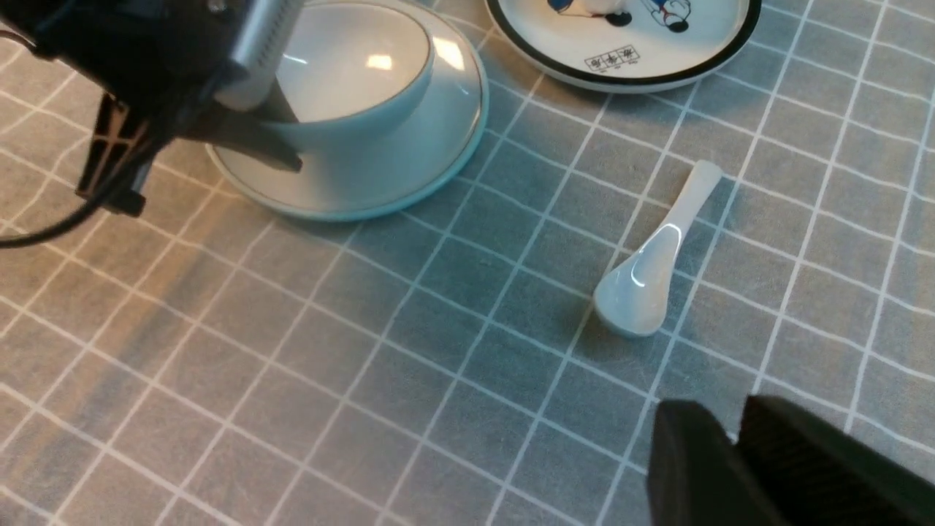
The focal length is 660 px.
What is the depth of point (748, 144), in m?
0.43
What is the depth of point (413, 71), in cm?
38.8
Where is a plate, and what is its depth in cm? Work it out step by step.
Pixel: (618, 46)
Endpoints: (514, 46), (742, 46)
Size in pixels = 742 - 514 = 228 px
Real size ≈ 14.9 cm
Distance = focal length × real size / size in pixels = 660 × 14.9 / 228 = 43.1 cm
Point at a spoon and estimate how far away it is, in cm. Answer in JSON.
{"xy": [631, 293], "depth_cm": 36.0}
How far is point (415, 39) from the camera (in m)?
0.40
